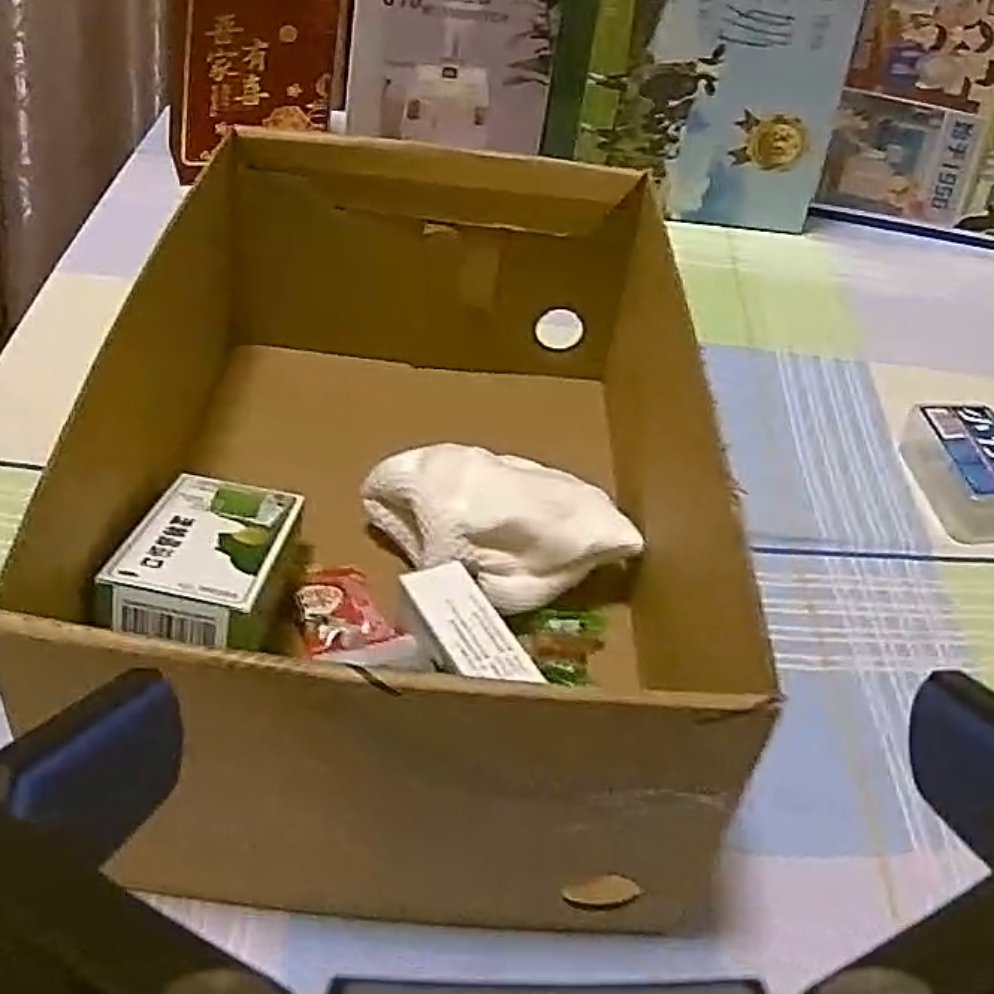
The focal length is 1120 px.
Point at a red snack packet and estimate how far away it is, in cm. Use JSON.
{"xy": [340, 621], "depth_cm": 43.1}
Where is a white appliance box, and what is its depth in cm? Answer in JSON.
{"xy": [452, 30], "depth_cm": 69.9}
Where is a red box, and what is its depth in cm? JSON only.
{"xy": [257, 53], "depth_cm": 70.1}
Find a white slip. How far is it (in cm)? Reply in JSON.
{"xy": [474, 628], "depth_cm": 41.0}
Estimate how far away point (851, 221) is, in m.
0.848
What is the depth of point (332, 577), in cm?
46.8
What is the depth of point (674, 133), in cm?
75.9
